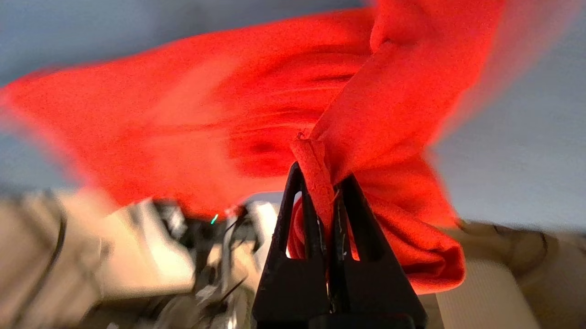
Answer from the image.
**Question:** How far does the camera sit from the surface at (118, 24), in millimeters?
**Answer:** The surface at (118, 24) sits 238 mm from the camera.

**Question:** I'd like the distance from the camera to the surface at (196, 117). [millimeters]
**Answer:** In camera coordinates, the surface at (196, 117) has a depth of 266 mm.

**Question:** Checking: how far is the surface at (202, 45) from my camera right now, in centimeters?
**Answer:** The surface at (202, 45) sits 23.2 cm from the camera.

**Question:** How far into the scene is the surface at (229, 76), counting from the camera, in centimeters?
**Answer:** From the lens, the surface at (229, 76) is about 23.2 cm away.

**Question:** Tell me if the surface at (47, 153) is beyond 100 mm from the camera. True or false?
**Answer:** True.

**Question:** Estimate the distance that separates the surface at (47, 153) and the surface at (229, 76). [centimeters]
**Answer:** The real-world distance between the surface at (47, 153) and the surface at (229, 76) is approximately 26.0 cm.

